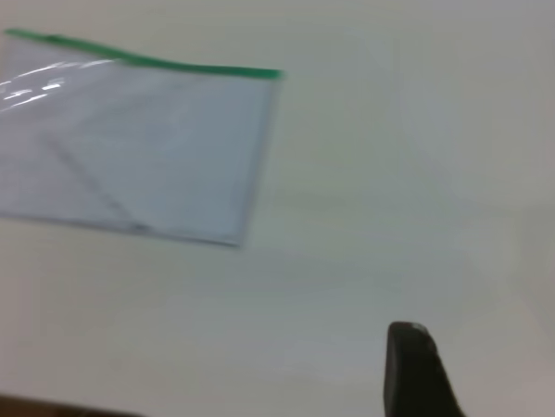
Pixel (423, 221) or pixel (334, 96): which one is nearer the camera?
Pixel (423, 221)
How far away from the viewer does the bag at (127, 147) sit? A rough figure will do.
61 cm
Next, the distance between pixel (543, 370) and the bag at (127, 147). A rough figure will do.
45 cm
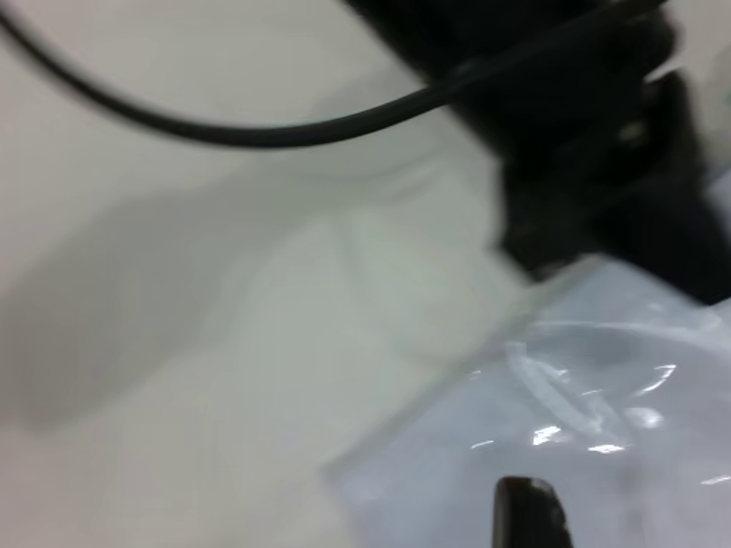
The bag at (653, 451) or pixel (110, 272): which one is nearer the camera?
The bag at (653, 451)
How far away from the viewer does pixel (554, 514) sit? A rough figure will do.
11 cm
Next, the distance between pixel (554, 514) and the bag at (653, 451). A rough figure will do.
23 cm
